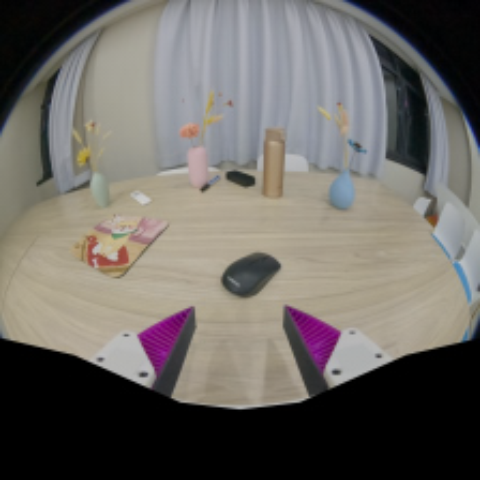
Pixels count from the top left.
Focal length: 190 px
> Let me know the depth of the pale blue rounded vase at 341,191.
48.1 cm
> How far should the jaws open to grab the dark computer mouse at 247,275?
5.3 cm
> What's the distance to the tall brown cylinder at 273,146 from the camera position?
47.5 cm
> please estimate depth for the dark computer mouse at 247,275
27.8 cm
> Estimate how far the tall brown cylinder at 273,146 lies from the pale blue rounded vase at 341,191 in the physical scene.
23.8 cm
